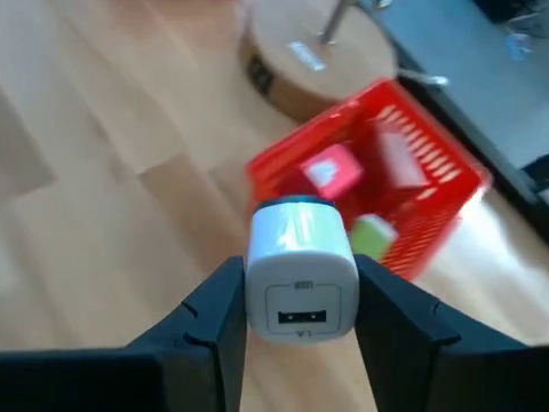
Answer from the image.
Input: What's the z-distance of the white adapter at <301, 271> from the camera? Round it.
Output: about 9 centimeters
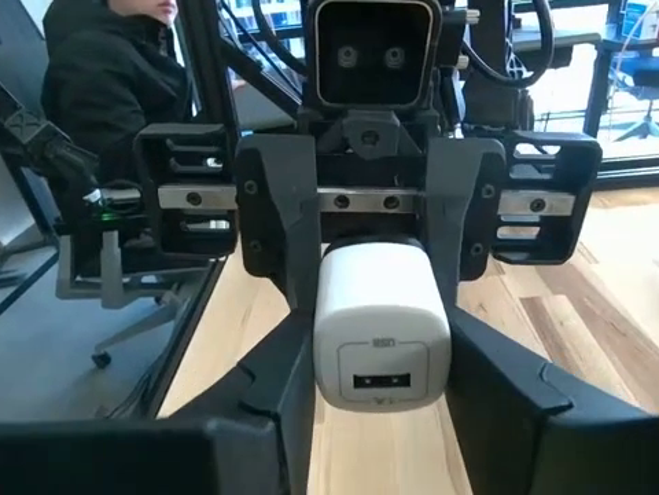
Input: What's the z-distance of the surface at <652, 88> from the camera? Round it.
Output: about 243 centimeters
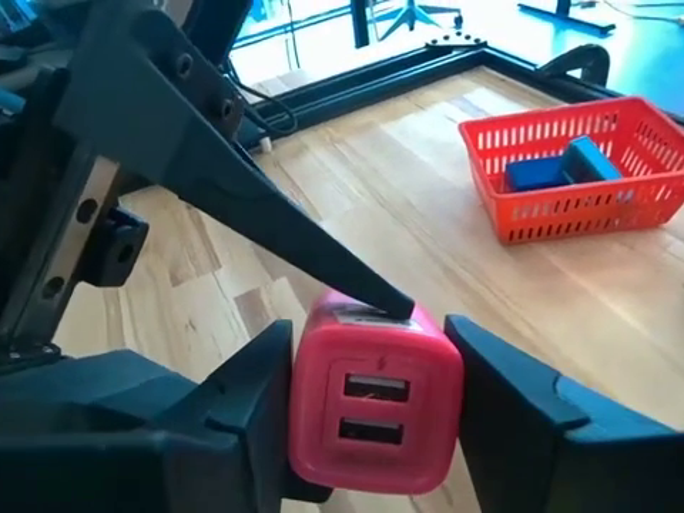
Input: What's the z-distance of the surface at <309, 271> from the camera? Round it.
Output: about 9 centimeters
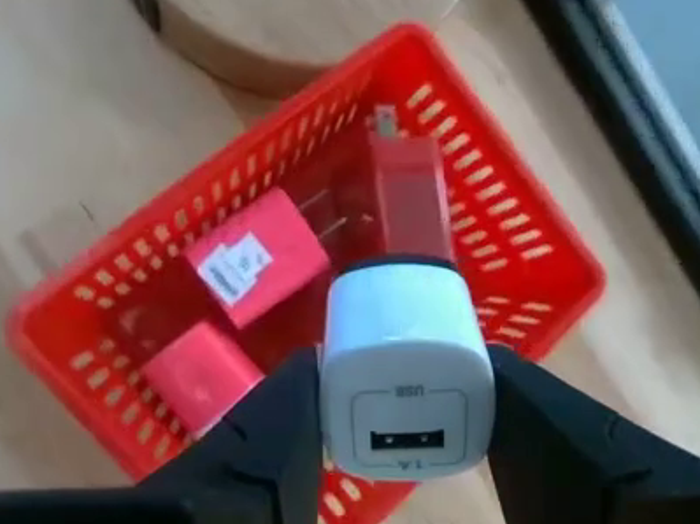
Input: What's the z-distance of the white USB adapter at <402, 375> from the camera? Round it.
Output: about 9 centimeters
